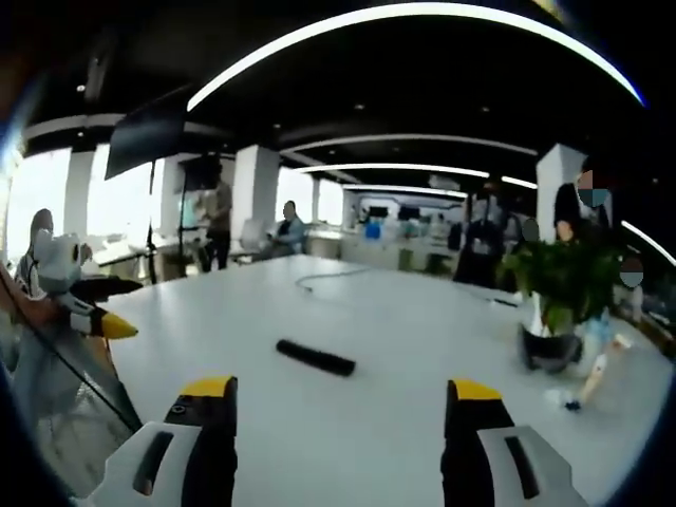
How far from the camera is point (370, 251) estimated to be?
9.484 ft

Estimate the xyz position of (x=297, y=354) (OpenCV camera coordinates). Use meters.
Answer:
(-0.071, 0.143, 0.370)

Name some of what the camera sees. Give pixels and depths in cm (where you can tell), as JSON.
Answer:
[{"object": "potted green plant", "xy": [565, 285]}, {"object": "thin dark cable", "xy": [342, 274]}, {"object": "table", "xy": [423, 337], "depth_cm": 47.2}]

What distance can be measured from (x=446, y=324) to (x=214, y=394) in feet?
1.90

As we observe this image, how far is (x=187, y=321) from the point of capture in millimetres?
432

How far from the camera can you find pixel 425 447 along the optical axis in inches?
7.58

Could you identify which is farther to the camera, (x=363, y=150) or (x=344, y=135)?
(x=363, y=150)

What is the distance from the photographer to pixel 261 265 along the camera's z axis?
104.0 centimetres

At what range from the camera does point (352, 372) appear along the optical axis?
1.128ft

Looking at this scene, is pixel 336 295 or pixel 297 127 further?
pixel 297 127

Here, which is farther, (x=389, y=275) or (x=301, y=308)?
(x=389, y=275)

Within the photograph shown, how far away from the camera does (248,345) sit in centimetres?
38.8

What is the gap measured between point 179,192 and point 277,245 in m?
1.47

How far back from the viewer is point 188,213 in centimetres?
161.6

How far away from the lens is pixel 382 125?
9.847 ft

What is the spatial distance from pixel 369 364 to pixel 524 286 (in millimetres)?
427

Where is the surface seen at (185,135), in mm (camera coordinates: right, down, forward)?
(-2832, -2543, 2849)

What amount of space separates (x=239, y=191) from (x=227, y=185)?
1755 millimetres
